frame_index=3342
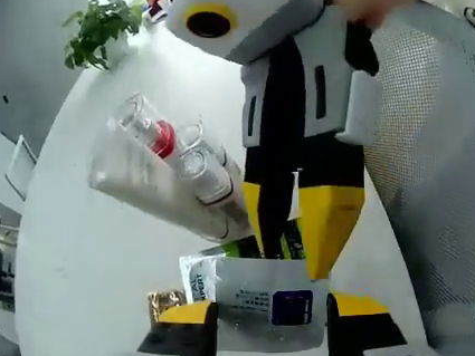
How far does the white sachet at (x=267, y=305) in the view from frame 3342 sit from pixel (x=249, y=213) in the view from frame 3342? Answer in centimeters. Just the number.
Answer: 5.7
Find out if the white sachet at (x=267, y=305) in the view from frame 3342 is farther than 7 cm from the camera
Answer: Yes.
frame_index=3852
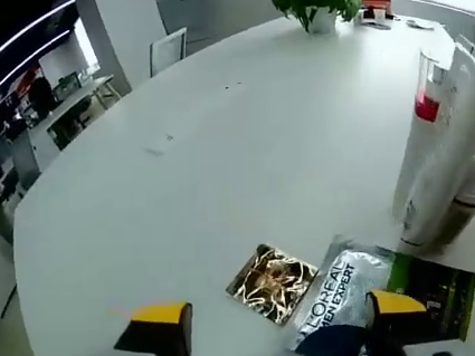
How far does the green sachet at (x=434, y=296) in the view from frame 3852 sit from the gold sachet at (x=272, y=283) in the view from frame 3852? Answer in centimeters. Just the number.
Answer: 15.2
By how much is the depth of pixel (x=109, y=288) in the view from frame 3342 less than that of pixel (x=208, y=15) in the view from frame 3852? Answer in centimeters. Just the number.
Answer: 217.8
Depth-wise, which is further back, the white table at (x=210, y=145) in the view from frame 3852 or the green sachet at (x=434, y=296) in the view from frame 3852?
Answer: white table
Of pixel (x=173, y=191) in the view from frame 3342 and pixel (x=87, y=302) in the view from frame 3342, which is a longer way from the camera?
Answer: pixel (x=87, y=302) in the view from frame 3342
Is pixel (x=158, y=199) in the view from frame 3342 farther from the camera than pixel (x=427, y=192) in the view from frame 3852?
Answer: Yes.
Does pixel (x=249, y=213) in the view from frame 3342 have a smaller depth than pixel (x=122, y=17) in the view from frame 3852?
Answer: Yes.
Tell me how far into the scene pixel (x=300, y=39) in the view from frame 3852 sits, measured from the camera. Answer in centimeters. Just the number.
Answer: 77.3
